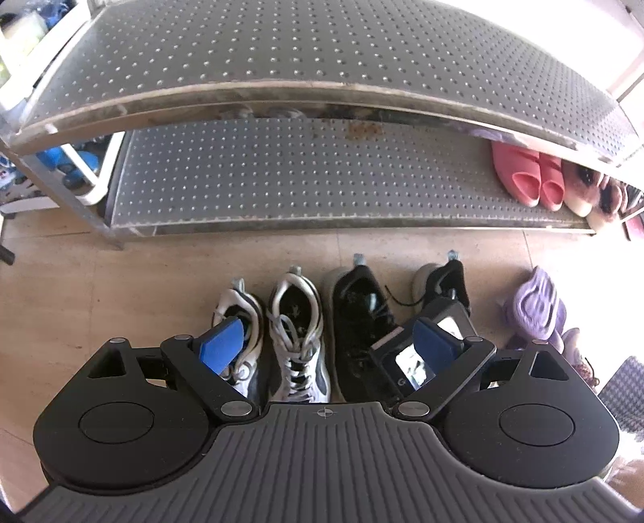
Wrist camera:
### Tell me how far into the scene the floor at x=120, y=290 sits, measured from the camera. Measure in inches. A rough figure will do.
~17 inches

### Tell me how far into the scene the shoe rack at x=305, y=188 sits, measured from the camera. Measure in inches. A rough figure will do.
~19 inches

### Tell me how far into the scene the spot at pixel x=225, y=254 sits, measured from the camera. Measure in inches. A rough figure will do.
~19 inches

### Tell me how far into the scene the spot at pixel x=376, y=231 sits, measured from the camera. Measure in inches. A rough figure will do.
~21 inches

